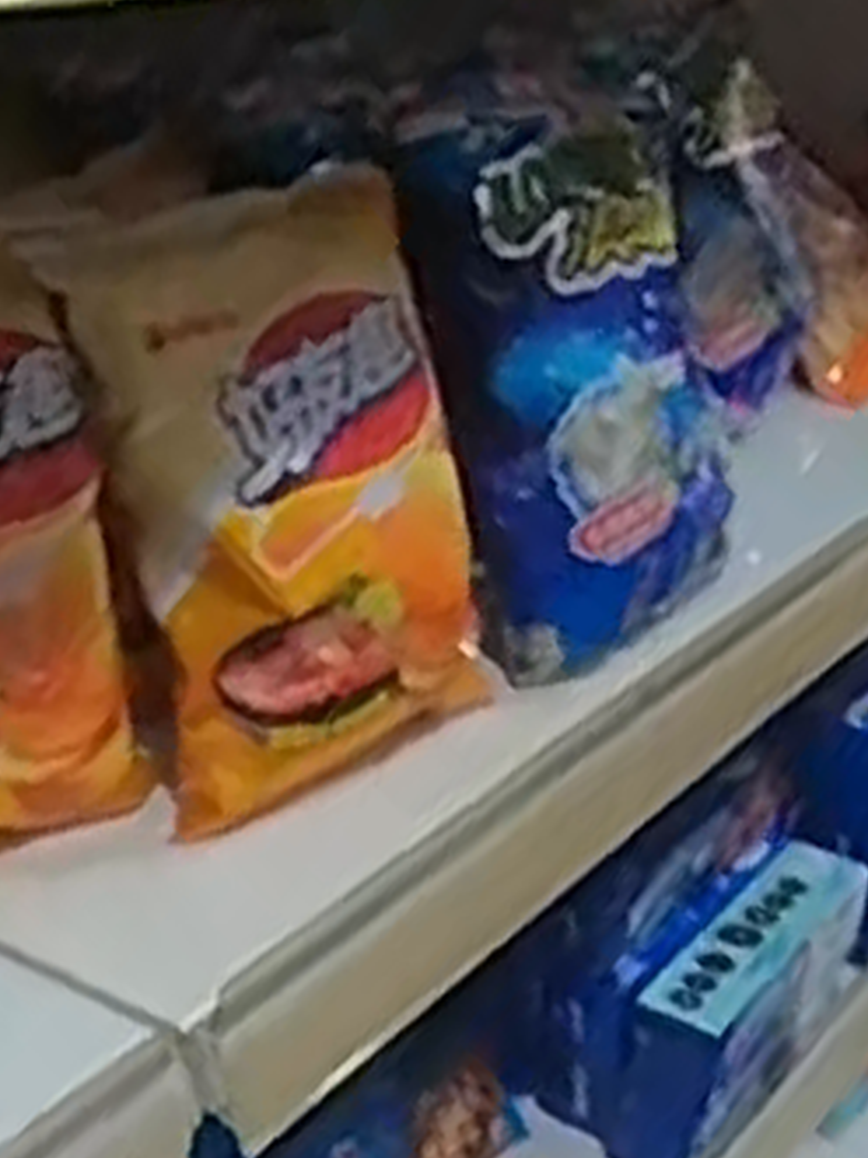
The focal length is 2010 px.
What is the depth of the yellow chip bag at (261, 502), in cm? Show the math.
Edge pixels: (197, 199), (342, 772)
True size ≈ 20.9 cm
Size in the image = sqrt((342 - 197)^2 + (772 - 199)^2) = 591 px
Depth = focal length * true size / size in the image = 2010 * 20.9 / 591 = 71.1 cm
